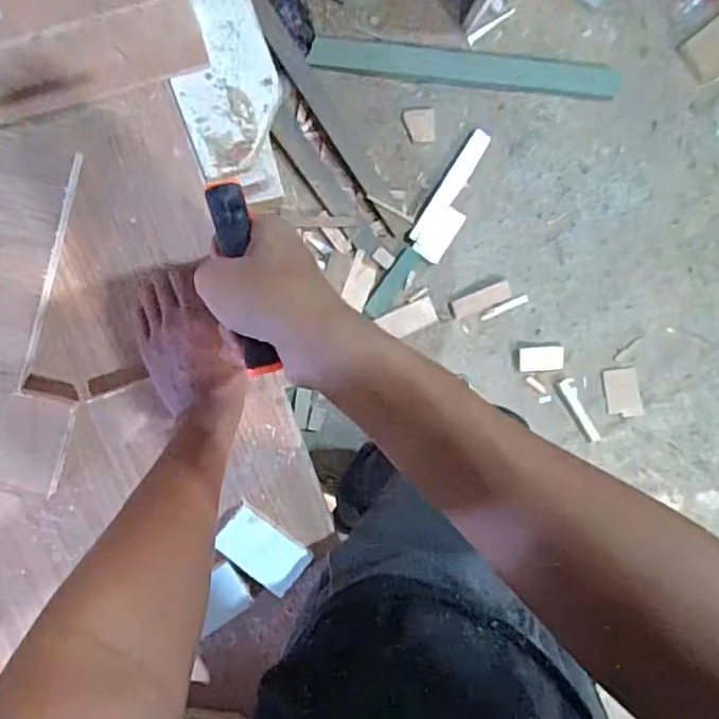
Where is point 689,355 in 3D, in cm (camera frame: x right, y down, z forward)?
(72.9, -0.8, 133.5)

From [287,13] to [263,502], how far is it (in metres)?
0.994

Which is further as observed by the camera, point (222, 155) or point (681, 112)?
point (681, 112)

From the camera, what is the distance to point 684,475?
4.404ft

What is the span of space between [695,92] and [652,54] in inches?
4.75

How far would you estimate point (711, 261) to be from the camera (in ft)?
4.315

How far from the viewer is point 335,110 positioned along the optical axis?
1.224 m

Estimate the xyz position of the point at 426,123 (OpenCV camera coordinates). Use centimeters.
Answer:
(13.8, -48.5, 124.3)

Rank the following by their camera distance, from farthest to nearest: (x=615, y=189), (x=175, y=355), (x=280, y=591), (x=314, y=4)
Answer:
(x=615, y=189)
(x=314, y=4)
(x=280, y=591)
(x=175, y=355)

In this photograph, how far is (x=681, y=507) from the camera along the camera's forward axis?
138.0cm

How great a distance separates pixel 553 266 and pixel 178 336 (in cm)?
100.1

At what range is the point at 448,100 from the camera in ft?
4.070

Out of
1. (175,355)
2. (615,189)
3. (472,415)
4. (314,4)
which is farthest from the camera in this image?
(615,189)

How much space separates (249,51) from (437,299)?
32.06 inches

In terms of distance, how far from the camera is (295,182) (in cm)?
121.6

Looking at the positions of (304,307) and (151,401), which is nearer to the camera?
(304,307)

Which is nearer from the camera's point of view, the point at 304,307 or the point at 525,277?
the point at 304,307

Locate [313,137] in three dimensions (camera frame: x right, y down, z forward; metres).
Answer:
(-0.093, -0.449, 1.223)

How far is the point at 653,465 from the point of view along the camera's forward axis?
132.8cm

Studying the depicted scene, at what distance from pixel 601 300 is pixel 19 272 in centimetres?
113.6

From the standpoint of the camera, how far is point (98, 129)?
51.1cm

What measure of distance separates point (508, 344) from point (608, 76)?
57.7 centimetres

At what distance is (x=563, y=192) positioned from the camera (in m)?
1.272
